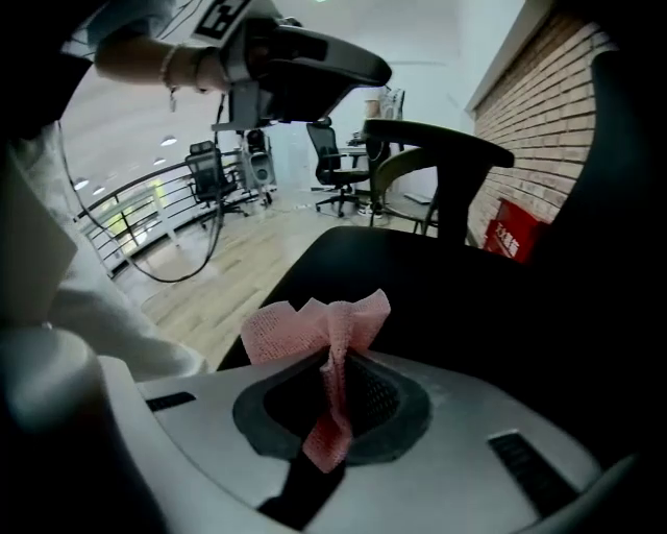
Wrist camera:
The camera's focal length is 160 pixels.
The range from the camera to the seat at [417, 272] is 21 cm.
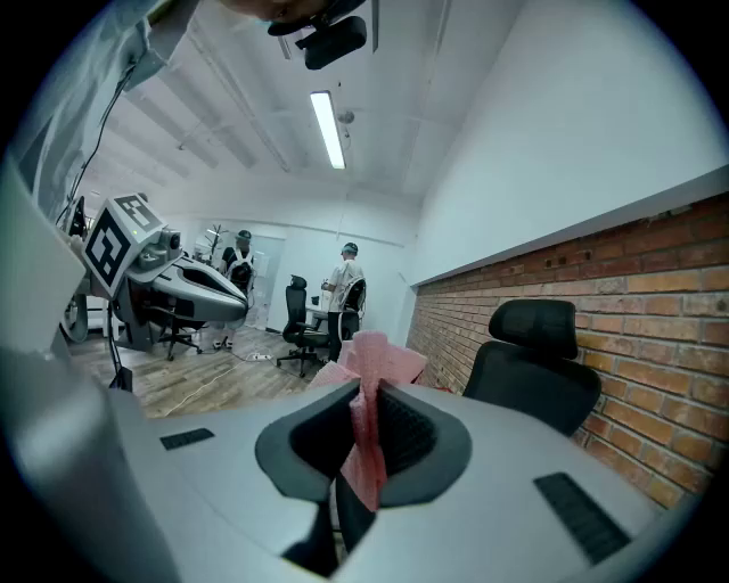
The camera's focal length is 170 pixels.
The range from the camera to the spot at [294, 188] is 354 cm.
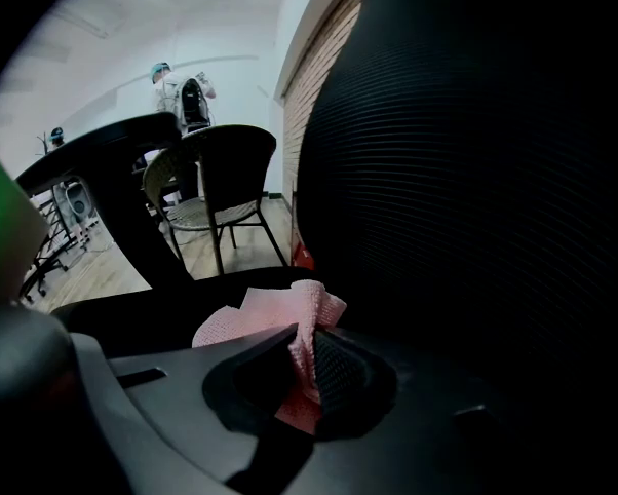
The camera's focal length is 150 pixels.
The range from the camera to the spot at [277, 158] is 221 cm.
